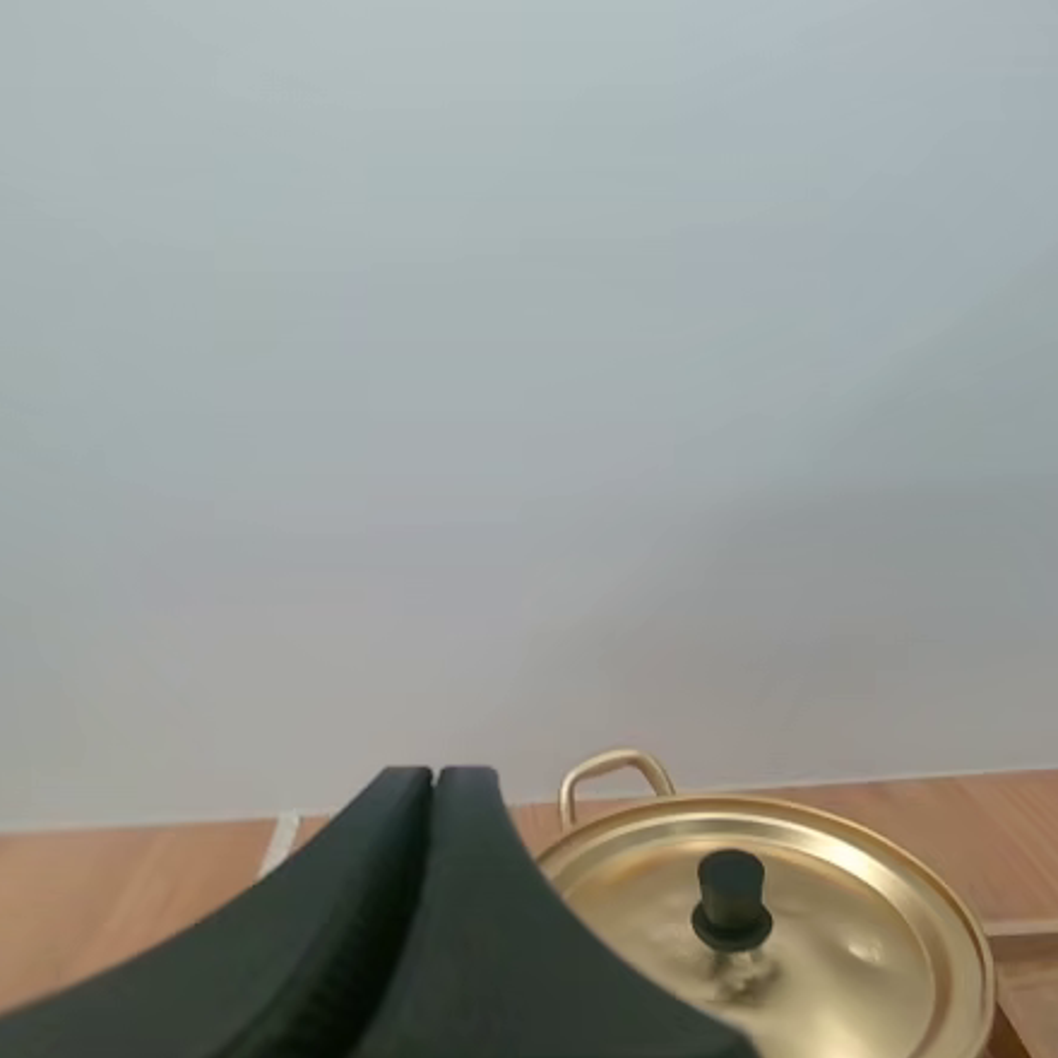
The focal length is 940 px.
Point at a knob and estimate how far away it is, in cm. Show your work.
Pixel: (727, 893)
Opposite edges: (730, 850), (730, 953)
Apparent span = 953 - 850 = 103 px
Real span ≈ 3.4 cm
Depth = focal length · real span / apparent span = 940 · 3.4 / 103 = 31.0 cm
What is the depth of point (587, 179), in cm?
42.0
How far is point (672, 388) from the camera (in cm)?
45.9
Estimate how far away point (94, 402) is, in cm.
45.6
